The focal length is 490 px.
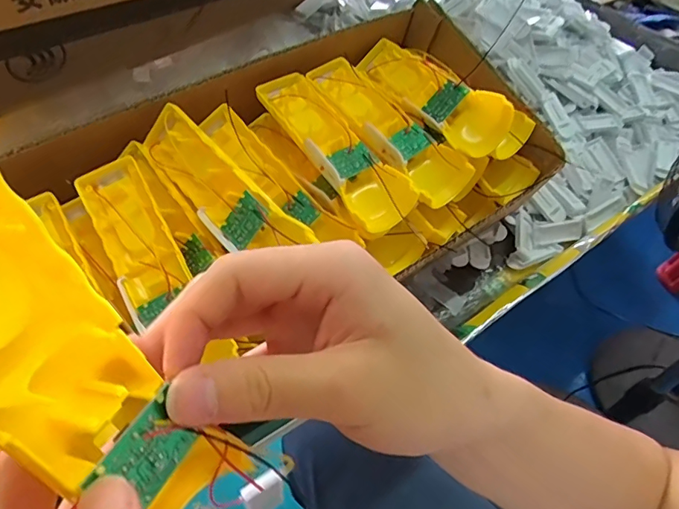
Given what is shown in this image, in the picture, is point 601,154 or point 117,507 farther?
point 601,154

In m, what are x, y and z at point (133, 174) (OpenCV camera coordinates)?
(-0.140, -0.055, 0.336)

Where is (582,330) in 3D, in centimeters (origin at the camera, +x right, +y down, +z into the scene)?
(69.9, 21.7, 141.5)

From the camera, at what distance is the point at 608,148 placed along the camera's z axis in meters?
0.54

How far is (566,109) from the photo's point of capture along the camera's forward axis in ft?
1.81

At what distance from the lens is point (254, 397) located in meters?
0.16

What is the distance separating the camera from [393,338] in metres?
0.17

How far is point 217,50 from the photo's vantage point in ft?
1.75

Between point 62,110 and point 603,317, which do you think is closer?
point 62,110

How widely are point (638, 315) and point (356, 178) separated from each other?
4.094 ft

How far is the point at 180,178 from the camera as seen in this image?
363 mm

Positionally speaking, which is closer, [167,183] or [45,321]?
[45,321]

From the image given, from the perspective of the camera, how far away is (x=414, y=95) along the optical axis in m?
0.43

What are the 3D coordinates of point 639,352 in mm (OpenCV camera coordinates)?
(839, 274, 1375)

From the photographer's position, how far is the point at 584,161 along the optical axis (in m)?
0.53

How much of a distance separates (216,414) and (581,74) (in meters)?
0.57

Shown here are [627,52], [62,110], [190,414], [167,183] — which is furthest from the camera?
[627,52]

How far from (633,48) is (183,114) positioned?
59.6cm

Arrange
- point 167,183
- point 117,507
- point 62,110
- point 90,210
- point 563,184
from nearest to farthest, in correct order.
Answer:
point 117,507 < point 90,210 < point 167,183 < point 62,110 < point 563,184

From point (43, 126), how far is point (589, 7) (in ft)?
2.20

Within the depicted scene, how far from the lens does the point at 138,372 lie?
6.11 inches

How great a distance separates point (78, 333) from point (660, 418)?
143.3cm

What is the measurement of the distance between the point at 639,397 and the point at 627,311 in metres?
0.59
